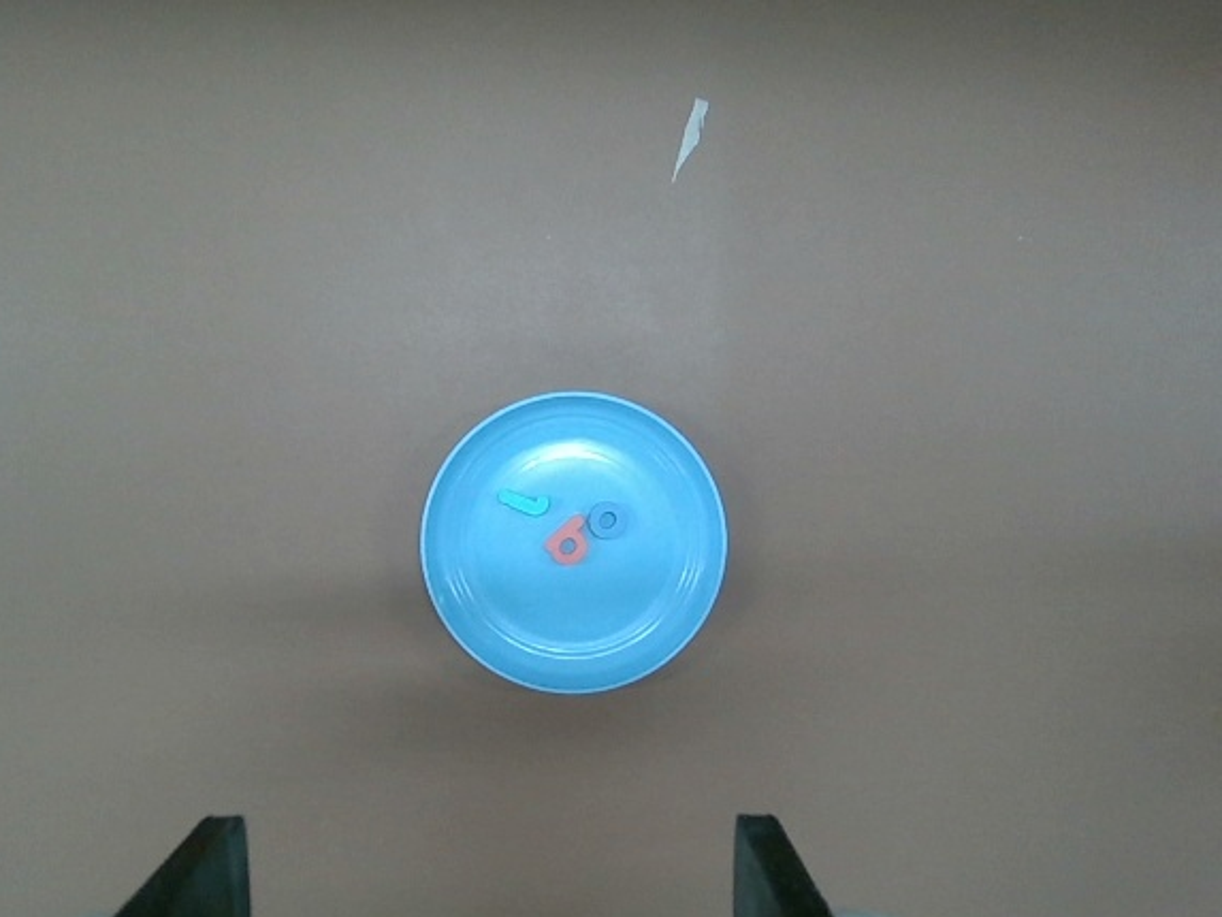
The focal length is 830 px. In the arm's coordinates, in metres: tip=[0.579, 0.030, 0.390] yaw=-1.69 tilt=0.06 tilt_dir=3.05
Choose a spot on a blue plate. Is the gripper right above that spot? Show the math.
Blue plate: pixel (583, 632)
Going straight down, the gripper lands at: (530, 529)
Gap right in the image ≈ 0.035 m
Gap up in the image ≈ -0.070 m
Image right, in the arm's axes = (cos(yaw), sin(yaw)) = (cos(-1.69), sin(-1.69)) = (-0.119, -0.993)
Image up, in the arm's axes = (-sin(yaw), cos(yaw)) = (0.993, -0.119)
Move = gap right · image right + gap up · image up = 0.035 · (-0.119, -0.993) + (-0.070) · (0.993, -0.119) = (-0.074, -0.026) m
Target = tip + move = (0.579, 0.030) + (-0.074, -0.026) = (0.505, 0.004) m
Length of the move = √((-0.074)² + (-0.026)²) = 0.078 m
Lined up (within 0.02 m)? 0.078 ≥ 0.02, so no
